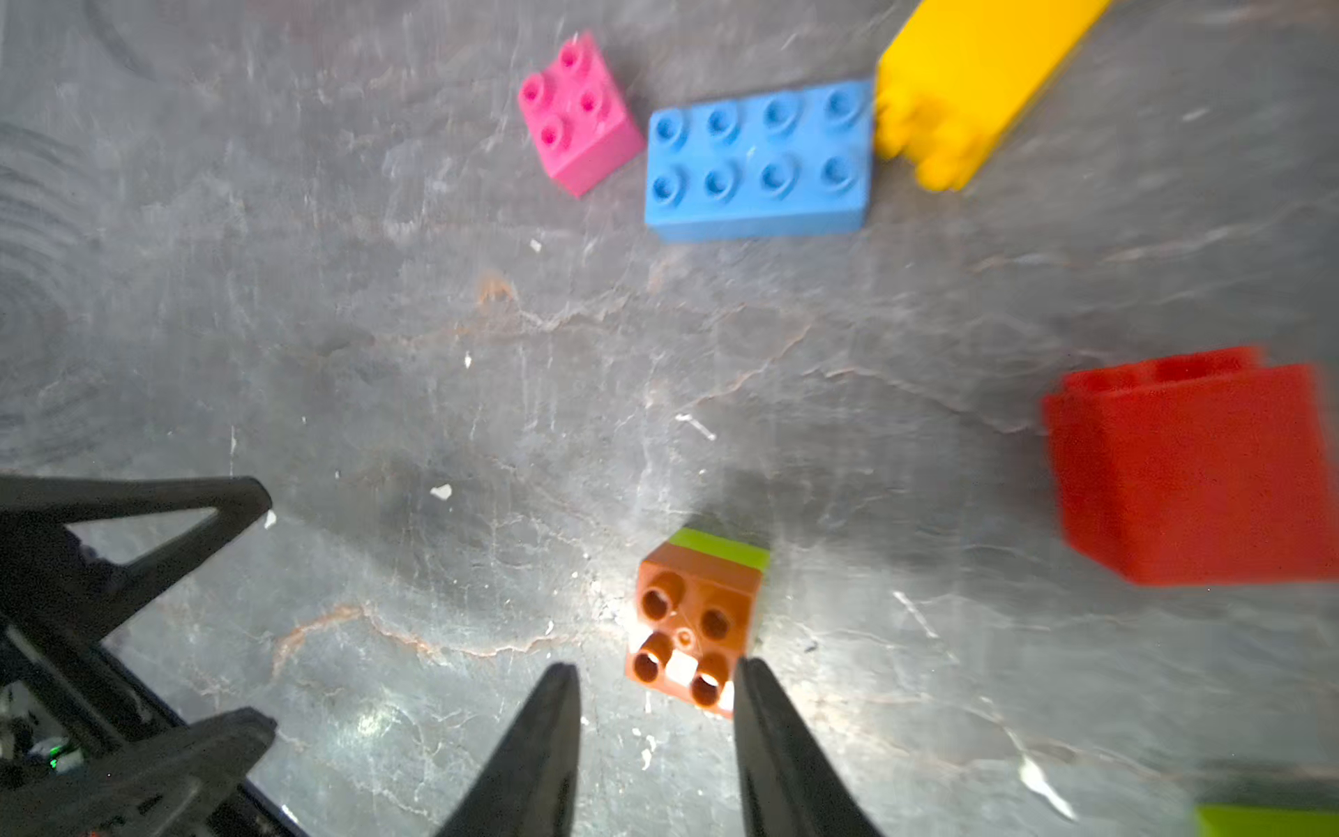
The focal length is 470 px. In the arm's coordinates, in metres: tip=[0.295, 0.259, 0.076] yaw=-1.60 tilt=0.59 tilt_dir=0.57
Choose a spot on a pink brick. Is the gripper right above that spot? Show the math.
Pink brick: at (588, 137)
Where the gripper would land: (693, 632)
Gap right in the picture ≈ -0.042 m
Gap up in the picture ≈ 0.137 m
Picture right, in the arm's axes = (cos(yaw), sin(yaw)) = (cos(-1.60), sin(-1.60)) = (-0.029, -1.000)
Picture up, in the arm's axes = (-sin(yaw), cos(yaw)) = (1.000, -0.029)
Move = gap right × picture right + gap up × picture up = -0.042 × (-0.029, -1.000) + 0.137 × (1.000, -0.029) = (0.138, 0.038) m
New position = tip + move = (0.295, 0.259) + (0.138, 0.038) = (0.433, 0.297) m
Distance to move = √(0.138² + 0.038²) = 0.143 m
Lined up (within 0.02 m)? 0.143 ≥ 0.02, so no
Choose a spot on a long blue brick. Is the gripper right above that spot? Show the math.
Long blue brick: at (760, 164)
Where the gripper would land: (693, 632)
Gap right in the picture ≈ 0.014 m
Gap up in the picture ≈ 0.119 m
Picture right, in the arm's axes = (cos(yaw), sin(yaw)) = (cos(-1.60), sin(-1.60)) = (-0.029, -1.000)
Picture up, in the arm's axes = (-sin(yaw), cos(yaw)) = (1.000, -0.029)
Move = gap right × picture right + gap up × picture up = 0.014 × (-0.029, -1.000) + 0.119 × (1.000, -0.029) = (0.119, -0.017) m
New position = tip + move = (0.295, 0.259) + (0.119, -0.017) = (0.414, 0.242) m
Distance to move = √(0.119² + (-0.017)²) = 0.120 m
Lined up (within 0.02 m)? 0.120 ≥ 0.02, so no
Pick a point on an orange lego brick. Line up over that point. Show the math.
Orange lego brick: at (699, 585)
Where the gripper would land: (693, 632)
Gap right in the picture ≈ 0.001 m
Gap up in the picture ≈ 0.010 m
Picture right, in the arm's axes = (cos(yaw), sin(yaw)) = (cos(-1.60), sin(-1.60)) = (-0.029, -1.000)
Picture up, in the arm's axes = (-sin(yaw), cos(yaw)) = (1.000, -0.029)
Move = gap right × picture right + gap up × picture up = 0.001 × (-0.029, -1.000) + 0.010 × (1.000, -0.029) = (0.010, -0.001) m
New position = tip + move = (0.295, 0.259) + (0.010, -0.001) = (0.305, 0.258) m
Distance to move = √(0.010² + (-0.001)²) = 0.010 m
Lined up before moving (within 0.02 m)? 0.010 < 0.02, so yes
